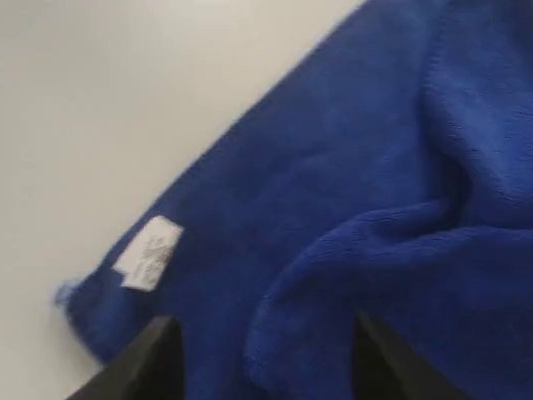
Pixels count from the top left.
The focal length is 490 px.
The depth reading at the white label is 20.2 cm.
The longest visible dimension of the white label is 3.3 cm.
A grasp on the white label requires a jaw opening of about 1.8 cm.
